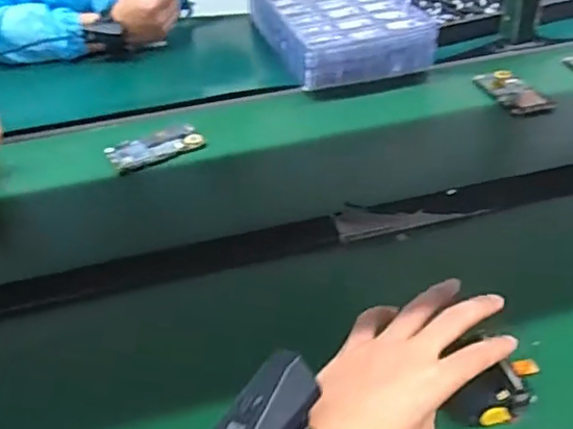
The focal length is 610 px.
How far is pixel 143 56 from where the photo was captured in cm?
117.1

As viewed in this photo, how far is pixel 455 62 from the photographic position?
1006mm

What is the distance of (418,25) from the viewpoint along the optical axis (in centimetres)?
91.1

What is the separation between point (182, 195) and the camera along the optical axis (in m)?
0.970

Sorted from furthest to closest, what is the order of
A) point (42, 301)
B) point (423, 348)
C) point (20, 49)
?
point (20, 49), point (42, 301), point (423, 348)

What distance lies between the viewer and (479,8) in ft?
3.520

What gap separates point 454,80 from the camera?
1018 millimetres

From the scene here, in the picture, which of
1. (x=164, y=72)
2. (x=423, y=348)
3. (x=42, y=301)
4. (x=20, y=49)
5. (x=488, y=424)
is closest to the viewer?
(x=423, y=348)

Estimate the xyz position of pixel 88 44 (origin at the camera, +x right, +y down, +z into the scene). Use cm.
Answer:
(-33.9, -29.1, 104.8)

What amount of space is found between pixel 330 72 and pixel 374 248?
1.114 feet

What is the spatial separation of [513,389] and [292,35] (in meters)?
0.620

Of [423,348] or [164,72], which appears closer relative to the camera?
[423,348]

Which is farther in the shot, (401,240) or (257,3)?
(257,3)

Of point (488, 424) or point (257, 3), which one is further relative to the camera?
point (257, 3)

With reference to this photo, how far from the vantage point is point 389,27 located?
3.004 feet

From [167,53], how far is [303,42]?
1.295ft

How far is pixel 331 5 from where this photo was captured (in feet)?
3.355

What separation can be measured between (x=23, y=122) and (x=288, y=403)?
3.065 ft

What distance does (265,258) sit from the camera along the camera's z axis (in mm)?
687

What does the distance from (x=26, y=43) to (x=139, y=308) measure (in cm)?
57.6

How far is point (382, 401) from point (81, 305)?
37.5 cm

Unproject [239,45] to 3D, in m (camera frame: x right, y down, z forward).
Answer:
(-0.095, -0.340, 1.233)

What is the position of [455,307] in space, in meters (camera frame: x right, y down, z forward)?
(0.126, 0.070, 0.458)
